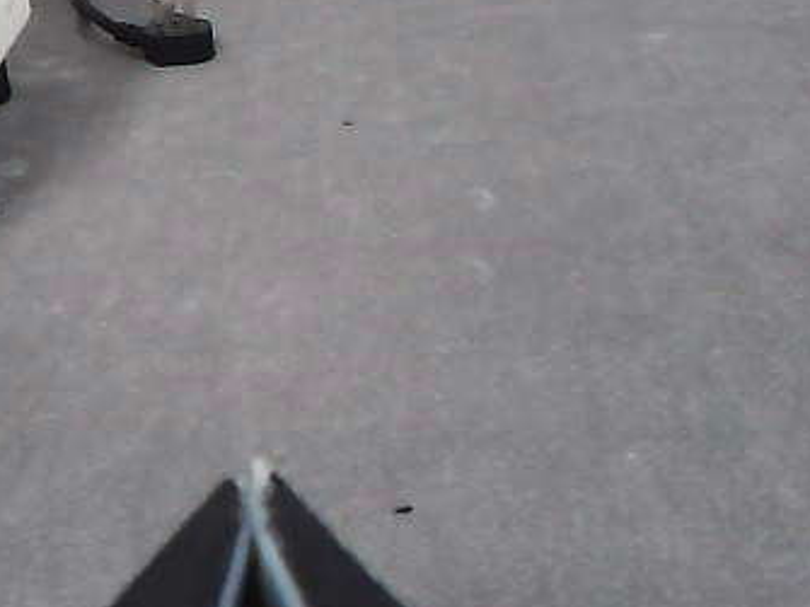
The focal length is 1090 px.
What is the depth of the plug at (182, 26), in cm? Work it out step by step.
Actual size ≈ 3.4 cm
Edge pixels: (146, 26), (211, 26)
Size in the image = 211 - 146 = 65 px
Depth = focal length × actual size / size in the image = 1090 × 3.4 / 65 = 57.0 cm
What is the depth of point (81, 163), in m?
0.47
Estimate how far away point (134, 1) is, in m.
0.65
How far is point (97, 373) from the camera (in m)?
0.35
